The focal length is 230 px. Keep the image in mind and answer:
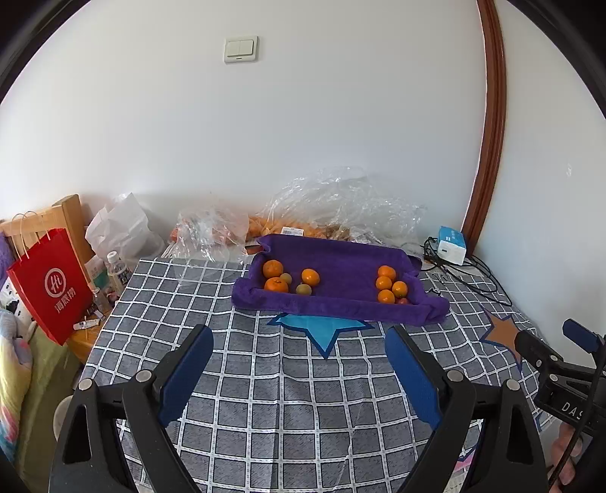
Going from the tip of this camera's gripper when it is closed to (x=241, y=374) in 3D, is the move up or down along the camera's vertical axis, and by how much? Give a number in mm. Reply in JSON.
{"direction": "down", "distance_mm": 115}

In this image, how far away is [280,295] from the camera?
376mm

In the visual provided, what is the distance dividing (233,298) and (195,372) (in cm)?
30.6

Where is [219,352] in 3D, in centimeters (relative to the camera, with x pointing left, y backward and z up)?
(11.6, -30.7, -12.9)

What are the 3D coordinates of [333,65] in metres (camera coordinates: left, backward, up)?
(-0.087, -0.437, 0.515)

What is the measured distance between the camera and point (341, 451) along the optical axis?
7.90 inches

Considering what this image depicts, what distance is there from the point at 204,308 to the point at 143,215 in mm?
372

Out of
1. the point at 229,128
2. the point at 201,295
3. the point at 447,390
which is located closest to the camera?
the point at 447,390

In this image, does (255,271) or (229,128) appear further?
(229,128)

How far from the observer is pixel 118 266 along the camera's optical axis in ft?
1.441

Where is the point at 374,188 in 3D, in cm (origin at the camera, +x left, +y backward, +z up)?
(-21.0, -60.9, 21.1)

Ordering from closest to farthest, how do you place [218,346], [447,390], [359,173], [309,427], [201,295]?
[447,390]
[309,427]
[218,346]
[201,295]
[359,173]

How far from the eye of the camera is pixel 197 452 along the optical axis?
0.183 meters

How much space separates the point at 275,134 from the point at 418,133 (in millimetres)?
411

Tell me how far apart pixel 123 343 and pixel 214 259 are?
0.261 metres

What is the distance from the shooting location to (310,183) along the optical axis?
1.862 ft

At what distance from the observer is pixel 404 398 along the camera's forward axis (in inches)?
10.06

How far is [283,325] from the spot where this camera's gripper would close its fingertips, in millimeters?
243

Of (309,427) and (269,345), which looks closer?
(309,427)

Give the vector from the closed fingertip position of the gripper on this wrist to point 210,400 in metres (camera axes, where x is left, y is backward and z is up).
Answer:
(0.112, -0.111, -0.137)

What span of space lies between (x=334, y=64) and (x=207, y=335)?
658mm

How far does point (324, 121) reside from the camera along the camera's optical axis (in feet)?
1.732

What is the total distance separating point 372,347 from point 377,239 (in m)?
0.314

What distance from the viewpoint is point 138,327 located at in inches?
12.29

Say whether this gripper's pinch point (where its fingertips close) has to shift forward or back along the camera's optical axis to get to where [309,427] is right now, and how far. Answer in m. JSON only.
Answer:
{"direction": "forward", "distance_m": 0.095}

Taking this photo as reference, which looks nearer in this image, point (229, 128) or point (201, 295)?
point (201, 295)

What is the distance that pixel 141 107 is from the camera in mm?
449
